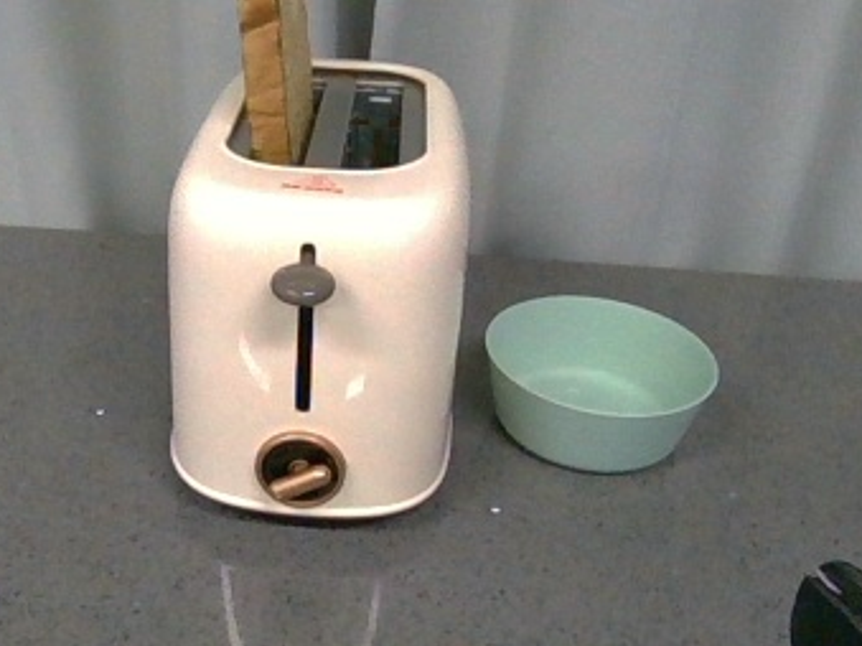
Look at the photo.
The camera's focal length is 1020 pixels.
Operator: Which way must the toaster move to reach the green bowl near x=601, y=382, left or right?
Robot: right
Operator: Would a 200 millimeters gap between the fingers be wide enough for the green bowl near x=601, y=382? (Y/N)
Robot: Y
